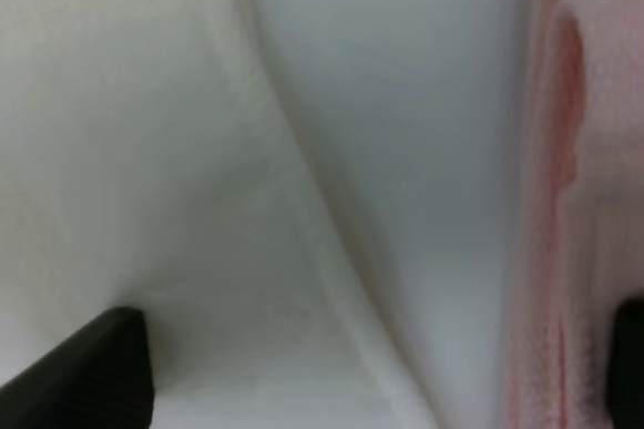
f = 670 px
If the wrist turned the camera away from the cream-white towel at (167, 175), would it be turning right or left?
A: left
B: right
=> B
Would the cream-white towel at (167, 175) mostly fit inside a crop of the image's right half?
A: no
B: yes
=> A
